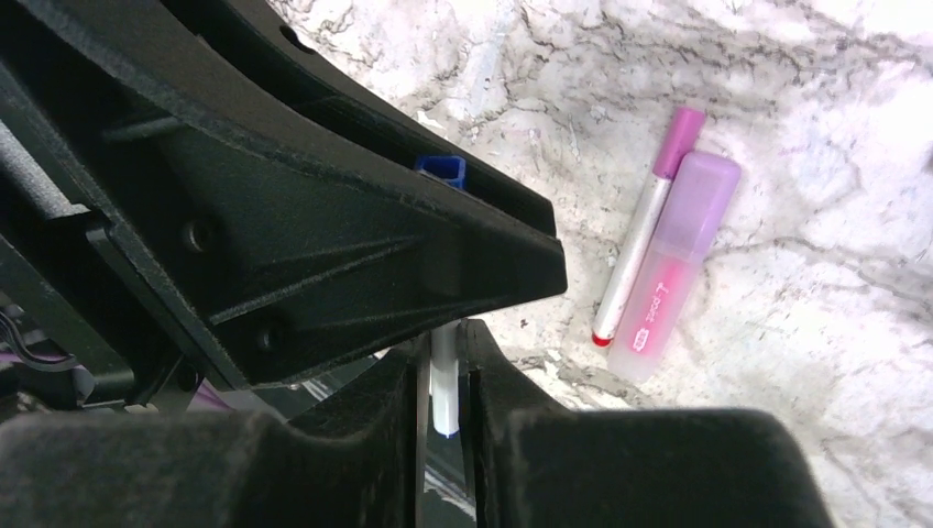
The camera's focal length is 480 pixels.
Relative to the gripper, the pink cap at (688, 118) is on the right.
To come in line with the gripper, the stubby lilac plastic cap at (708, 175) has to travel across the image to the left.
